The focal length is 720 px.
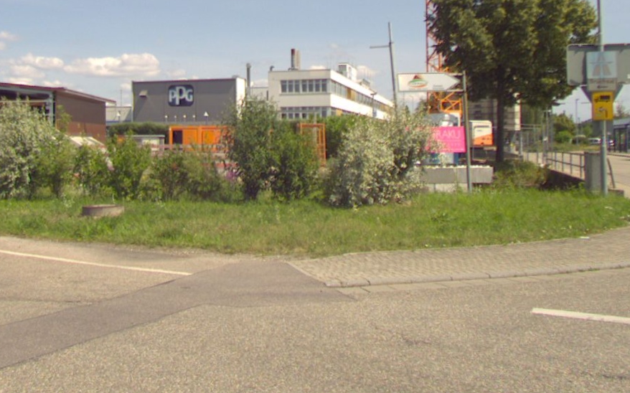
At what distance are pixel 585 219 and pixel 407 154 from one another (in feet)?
13.5

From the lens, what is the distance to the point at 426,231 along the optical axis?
465 inches

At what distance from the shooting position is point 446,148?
1582 centimetres

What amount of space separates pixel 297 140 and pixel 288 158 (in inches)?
17.2

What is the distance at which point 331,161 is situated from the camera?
17442mm

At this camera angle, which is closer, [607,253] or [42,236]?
[607,253]

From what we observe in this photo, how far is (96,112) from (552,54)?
101 ft

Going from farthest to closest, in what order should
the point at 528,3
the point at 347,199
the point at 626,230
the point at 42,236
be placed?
the point at 528,3 → the point at 347,199 → the point at 626,230 → the point at 42,236

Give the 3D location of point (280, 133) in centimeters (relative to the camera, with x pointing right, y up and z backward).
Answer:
(-80, 142, -1673)

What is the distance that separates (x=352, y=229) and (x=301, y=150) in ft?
14.4

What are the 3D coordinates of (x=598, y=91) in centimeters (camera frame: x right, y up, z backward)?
(623, 235, -1723)

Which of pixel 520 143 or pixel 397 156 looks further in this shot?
pixel 520 143

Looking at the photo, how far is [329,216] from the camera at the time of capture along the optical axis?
45.5 feet

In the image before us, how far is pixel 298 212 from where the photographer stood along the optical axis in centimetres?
1409

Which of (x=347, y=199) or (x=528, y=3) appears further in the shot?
(x=528, y=3)

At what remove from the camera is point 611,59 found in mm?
17365

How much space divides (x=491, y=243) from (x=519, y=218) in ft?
9.38

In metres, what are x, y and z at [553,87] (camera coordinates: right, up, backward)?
(9.29, 4.29, -30.29)

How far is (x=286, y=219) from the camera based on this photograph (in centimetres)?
1317

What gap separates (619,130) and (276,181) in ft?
252

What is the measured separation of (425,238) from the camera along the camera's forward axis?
10.9 metres

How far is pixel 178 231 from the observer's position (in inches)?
436

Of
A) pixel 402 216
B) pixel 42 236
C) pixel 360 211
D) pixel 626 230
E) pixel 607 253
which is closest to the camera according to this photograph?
pixel 607 253
